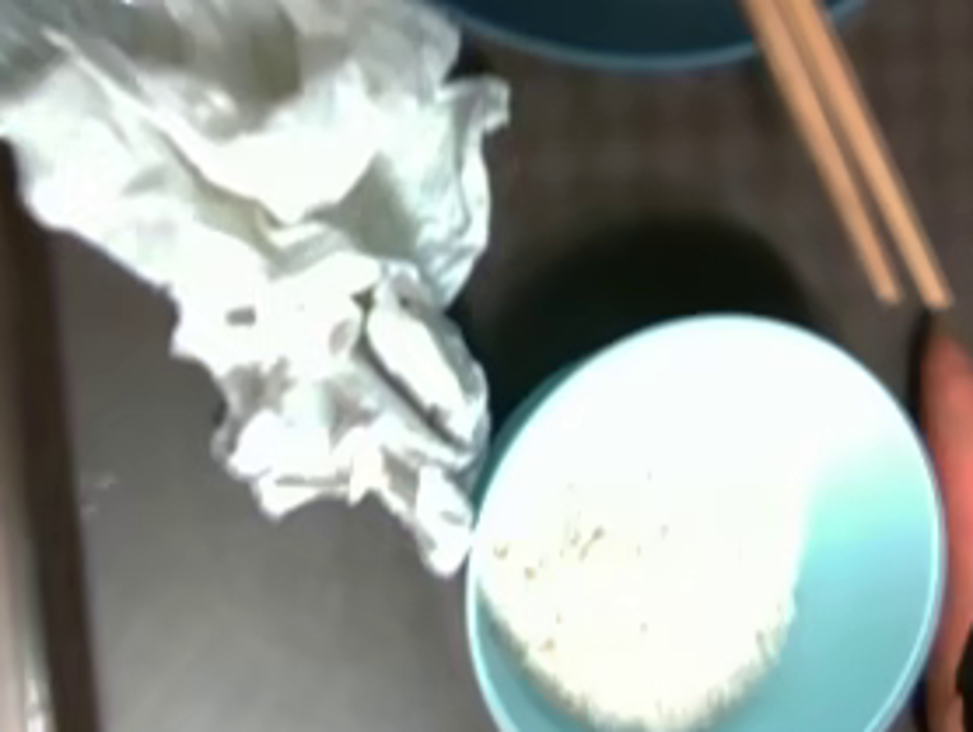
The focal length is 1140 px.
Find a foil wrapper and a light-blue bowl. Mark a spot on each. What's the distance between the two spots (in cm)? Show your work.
Foil wrapper: pixel (148, 15), depth ≈ 24.7 cm
Light-blue bowl: pixel (722, 383), depth ≈ 28.2 cm
Gap across the image ≈ 15.7 cm
Depth gap = 28.2 − 24.7 = 3.5 cm
Distance = √(gap across the image² + depth gap²) = √(15.7² + 3.5²) = 16.1 cm
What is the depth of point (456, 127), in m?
0.266
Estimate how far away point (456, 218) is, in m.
0.264
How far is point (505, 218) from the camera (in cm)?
29.5
